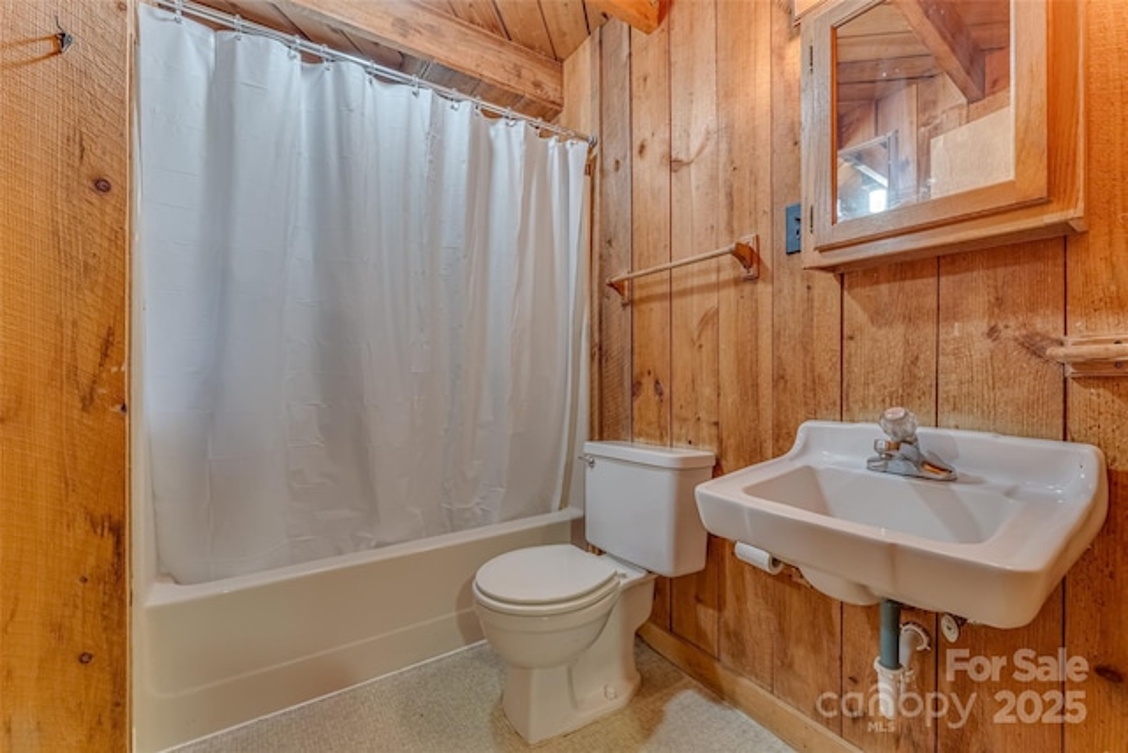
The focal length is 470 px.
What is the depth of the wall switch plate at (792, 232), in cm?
120.6
